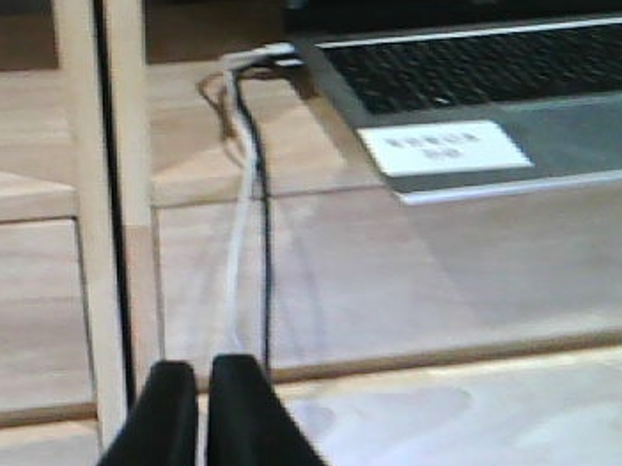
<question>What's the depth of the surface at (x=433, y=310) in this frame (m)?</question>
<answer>0.588 m</answer>
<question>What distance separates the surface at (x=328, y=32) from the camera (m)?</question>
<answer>0.645 m</answer>
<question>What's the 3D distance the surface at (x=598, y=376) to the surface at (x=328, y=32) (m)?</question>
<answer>0.311 m</answer>
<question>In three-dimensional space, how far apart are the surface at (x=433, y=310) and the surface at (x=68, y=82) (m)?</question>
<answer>0.285 m</answer>
